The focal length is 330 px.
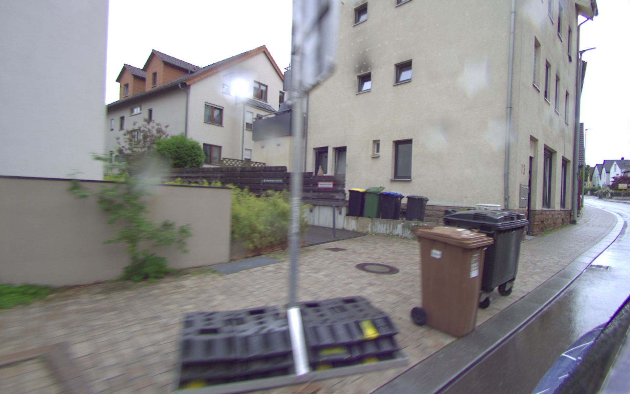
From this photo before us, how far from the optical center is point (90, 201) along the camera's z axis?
445 cm

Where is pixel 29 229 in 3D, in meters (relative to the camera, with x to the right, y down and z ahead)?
(-3.48, 0.44, 4.02)

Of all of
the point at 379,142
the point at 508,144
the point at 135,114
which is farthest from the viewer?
the point at 135,114

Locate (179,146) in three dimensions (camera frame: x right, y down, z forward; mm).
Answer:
(-6973, -2401, 17349)

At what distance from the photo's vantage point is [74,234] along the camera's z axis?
14.3ft

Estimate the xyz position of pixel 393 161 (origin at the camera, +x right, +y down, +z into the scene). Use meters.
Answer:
(3.17, -1.16, 12.41)

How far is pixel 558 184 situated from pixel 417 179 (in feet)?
21.4

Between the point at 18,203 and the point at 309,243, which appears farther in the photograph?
the point at 309,243

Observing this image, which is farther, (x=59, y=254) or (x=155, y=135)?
(x=155, y=135)

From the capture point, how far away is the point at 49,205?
13.7 ft

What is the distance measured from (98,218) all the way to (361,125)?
10649 millimetres

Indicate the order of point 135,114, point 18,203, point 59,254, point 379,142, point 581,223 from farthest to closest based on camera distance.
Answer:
point 135,114
point 581,223
point 379,142
point 59,254
point 18,203

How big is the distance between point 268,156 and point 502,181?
10561 mm

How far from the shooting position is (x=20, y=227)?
398cm

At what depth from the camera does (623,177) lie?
250ft

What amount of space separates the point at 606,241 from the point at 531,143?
12.0 ft

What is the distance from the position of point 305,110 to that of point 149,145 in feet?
58.5

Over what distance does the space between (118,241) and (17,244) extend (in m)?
1.06

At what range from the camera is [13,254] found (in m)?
3.93

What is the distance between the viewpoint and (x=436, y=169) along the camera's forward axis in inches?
437

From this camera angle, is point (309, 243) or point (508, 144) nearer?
point (309, 243)

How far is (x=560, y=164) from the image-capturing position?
44.0 ft

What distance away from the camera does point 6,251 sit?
12.7 feet
